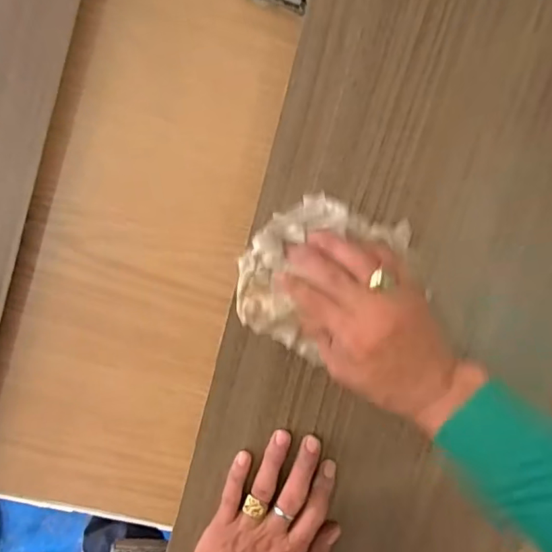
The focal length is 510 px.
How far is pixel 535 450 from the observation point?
0.398 metres

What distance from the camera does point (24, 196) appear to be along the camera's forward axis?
41.4 cm

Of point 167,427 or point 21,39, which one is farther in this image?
point 167,427

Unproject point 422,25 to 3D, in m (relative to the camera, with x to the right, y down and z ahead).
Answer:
(0.119, -0.209, 0.435)

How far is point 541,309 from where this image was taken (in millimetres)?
514

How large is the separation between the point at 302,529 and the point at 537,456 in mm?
216

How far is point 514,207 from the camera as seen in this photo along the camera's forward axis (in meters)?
0.488

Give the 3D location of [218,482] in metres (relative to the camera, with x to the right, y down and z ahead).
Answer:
(-0.058, 0.200, 0.495)

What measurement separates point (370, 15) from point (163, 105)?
18.9cm

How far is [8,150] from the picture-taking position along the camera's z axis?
1.320ft

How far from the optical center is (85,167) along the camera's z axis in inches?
17.41

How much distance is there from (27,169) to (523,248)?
45.0 cm

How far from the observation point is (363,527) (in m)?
0.541

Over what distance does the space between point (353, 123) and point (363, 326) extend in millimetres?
172

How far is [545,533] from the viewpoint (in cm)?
38.2

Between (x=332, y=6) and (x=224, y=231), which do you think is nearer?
(x=332, y=6)

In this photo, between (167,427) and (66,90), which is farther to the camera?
(167,427)

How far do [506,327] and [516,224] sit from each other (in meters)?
0.097

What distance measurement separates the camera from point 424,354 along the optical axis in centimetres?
44.3

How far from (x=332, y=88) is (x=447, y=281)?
0.668ft

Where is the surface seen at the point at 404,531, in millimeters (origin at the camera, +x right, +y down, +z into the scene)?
(129, 262, 545)
